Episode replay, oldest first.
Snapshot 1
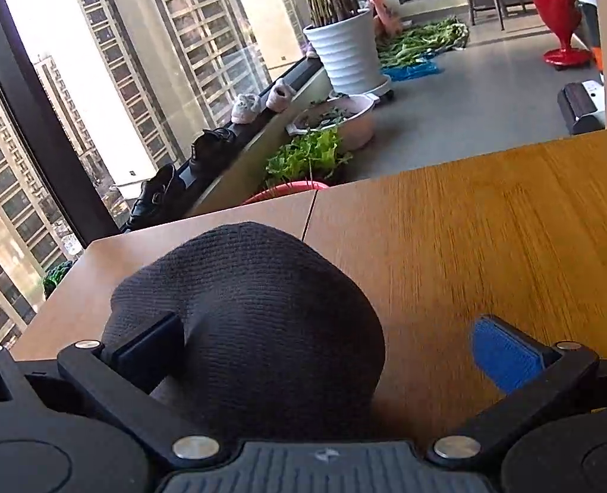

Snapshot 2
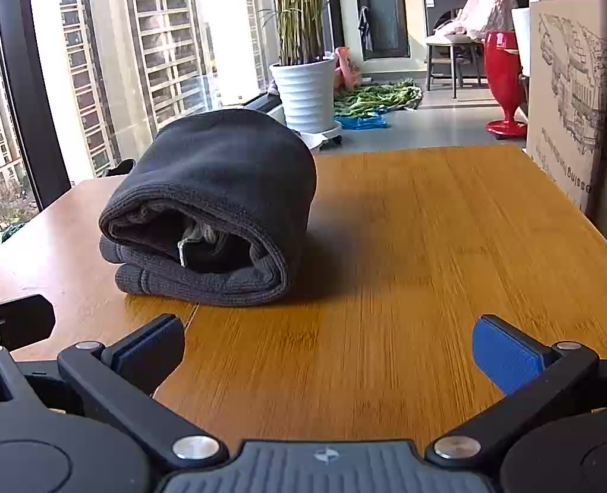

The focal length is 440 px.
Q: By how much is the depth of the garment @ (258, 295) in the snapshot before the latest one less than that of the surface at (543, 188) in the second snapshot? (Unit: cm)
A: 20.4 centimetres
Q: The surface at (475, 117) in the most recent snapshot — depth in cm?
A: about 238.2 centimetres
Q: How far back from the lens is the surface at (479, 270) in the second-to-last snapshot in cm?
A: about 22.4 centimetres
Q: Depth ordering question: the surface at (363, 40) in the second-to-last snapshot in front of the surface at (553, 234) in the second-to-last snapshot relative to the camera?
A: no
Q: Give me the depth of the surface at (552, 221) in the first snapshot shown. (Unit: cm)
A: about 23.1 centimetres
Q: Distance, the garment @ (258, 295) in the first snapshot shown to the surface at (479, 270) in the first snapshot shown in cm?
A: about 14.1 centimetres
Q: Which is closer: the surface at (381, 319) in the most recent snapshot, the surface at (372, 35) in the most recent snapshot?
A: the surface at (381, 319) in the most recent snapshot
